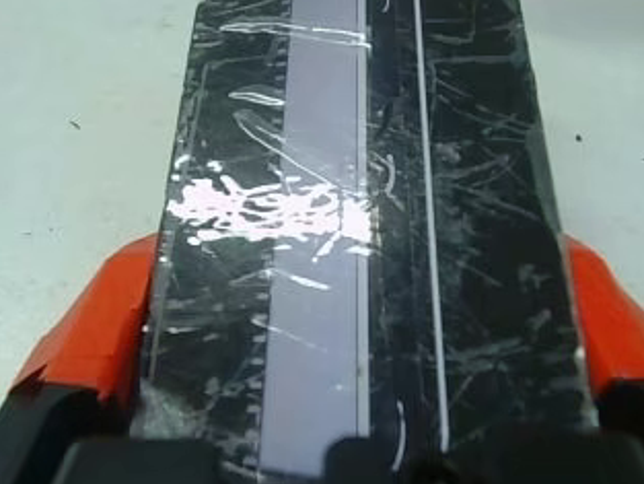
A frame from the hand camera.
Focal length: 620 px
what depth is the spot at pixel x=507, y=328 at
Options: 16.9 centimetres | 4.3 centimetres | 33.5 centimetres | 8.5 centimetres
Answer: 8.5 centimetres
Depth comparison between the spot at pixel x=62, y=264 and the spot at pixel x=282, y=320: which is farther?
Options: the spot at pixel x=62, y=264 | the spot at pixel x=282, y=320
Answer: the spot at pixel x=62, y=264
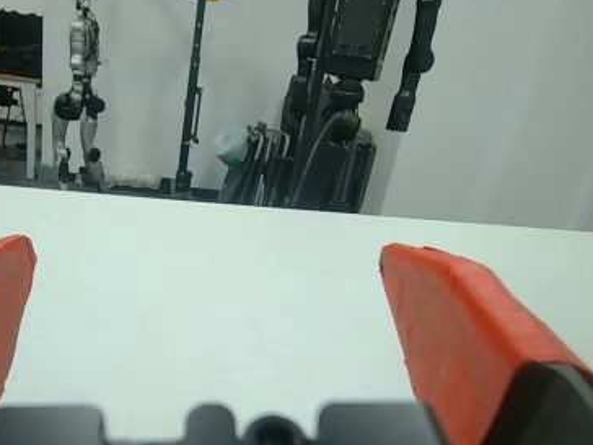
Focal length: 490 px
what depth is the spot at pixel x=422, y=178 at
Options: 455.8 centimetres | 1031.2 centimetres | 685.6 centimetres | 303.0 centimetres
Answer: 303.0 centimetres
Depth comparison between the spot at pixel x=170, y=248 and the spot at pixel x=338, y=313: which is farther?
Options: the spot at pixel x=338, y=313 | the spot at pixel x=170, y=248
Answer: the spot at pixel x=170, y=248
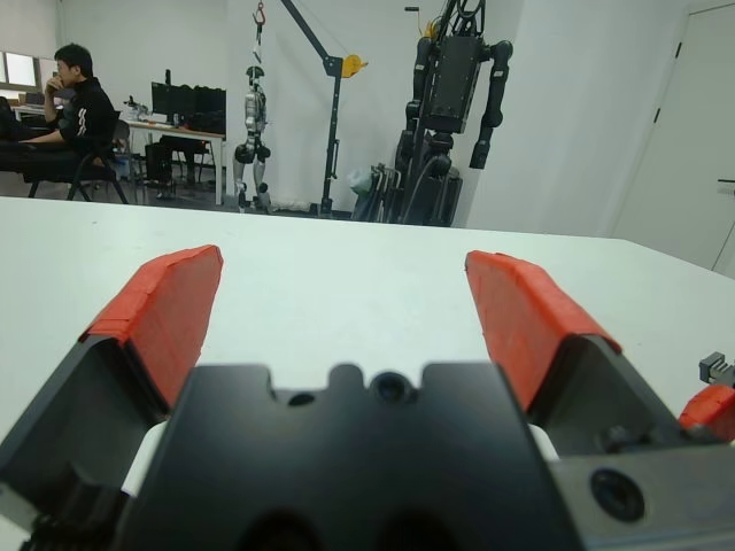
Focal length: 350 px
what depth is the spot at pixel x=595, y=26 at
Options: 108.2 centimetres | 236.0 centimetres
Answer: 236.0 centimetres
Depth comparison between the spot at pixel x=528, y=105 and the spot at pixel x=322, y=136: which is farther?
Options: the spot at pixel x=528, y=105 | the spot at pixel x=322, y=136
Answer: the spot at pixel x=322, y=136
